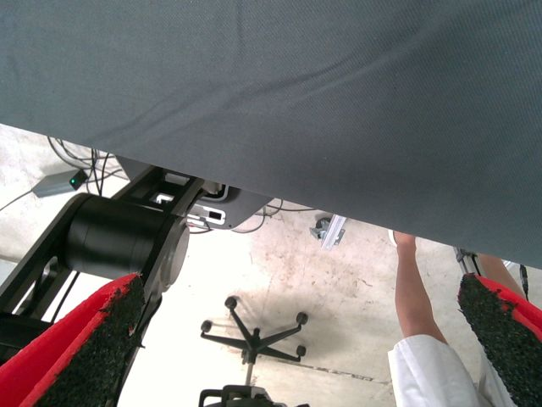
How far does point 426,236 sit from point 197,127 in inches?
6.30

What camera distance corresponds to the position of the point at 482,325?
0.287ft

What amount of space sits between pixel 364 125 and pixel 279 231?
54.03 inches

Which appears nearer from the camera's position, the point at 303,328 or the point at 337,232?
the point at 337,232

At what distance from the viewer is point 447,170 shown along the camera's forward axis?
0.596ft

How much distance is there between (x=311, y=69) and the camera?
0.514 feet

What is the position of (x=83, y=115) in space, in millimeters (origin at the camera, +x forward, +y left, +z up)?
(187, 110, 54)

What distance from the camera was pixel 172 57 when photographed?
6.32 inches

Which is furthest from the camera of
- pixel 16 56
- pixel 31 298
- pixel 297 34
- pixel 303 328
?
pixel 303 328

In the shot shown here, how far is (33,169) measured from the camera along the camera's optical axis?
143.3 centimetres

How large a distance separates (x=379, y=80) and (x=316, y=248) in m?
1.451

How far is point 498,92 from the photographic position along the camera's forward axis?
15.2cm

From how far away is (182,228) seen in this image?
53.4 centimetres

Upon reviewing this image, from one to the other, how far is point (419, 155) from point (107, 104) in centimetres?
17.5

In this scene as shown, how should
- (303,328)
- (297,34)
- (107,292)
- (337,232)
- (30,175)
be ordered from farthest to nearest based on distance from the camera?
(303,328) → (30,175) → (337,232) → (297,34) → (107,292)

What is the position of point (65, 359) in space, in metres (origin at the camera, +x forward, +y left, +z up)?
(0.062, 0.040, -0.029)

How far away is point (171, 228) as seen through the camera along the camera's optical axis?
49.8 centimetres

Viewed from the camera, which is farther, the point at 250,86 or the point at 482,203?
the point at 482,203

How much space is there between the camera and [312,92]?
164 millimetres

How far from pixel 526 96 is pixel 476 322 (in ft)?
0.399

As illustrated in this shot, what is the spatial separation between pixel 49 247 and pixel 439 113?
0.484m

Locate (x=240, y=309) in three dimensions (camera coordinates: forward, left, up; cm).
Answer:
(198.3, 20.1, -60.3)
